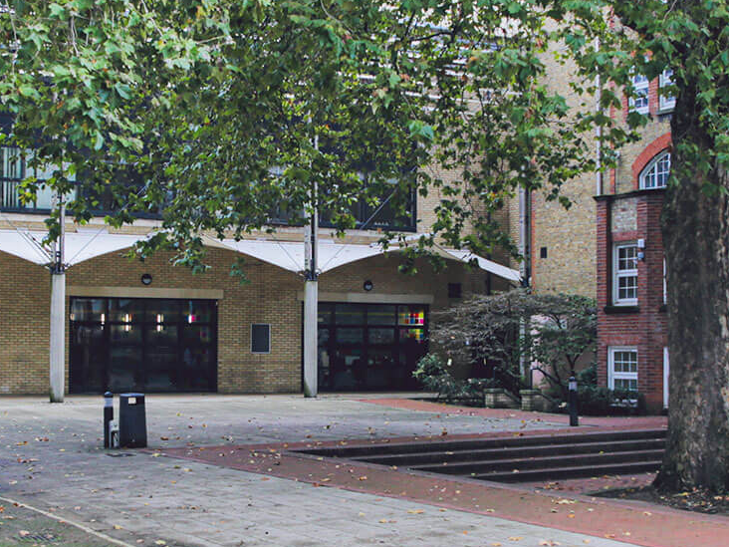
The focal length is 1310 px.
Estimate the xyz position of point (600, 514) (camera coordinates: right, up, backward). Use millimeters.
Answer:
(2282, -2351, -12794)

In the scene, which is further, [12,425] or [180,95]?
[12,425]

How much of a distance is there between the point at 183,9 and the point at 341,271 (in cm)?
2699

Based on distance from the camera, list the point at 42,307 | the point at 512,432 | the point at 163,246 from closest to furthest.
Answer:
the point at 163,246, the point at 512,432, the point at 42,307

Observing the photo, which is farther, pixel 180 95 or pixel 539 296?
pixel 539 296

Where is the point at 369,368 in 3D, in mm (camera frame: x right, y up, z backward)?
(136, -2802, -38527)

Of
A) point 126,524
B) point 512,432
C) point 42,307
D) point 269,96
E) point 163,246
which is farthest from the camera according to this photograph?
point 42,307

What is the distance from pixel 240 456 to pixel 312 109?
562 cm

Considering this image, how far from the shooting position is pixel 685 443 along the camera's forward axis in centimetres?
1476

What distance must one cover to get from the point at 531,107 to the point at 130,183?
1149cm

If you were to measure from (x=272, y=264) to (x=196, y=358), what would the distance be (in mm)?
3351

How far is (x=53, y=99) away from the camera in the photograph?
34.3ft

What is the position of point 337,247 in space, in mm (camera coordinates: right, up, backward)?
(-751, 676, -34732)

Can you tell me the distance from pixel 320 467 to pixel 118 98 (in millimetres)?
8499

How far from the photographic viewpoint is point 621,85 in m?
11.3

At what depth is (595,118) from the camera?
14.8 meters

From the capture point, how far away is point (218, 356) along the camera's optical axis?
117ft

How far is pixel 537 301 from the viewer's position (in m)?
32.6

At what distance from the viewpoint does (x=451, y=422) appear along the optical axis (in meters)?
25.7

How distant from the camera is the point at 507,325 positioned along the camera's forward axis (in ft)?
106

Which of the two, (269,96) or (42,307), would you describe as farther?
(42,307)

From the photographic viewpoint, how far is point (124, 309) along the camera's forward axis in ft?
113

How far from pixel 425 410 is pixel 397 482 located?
14.6 metres
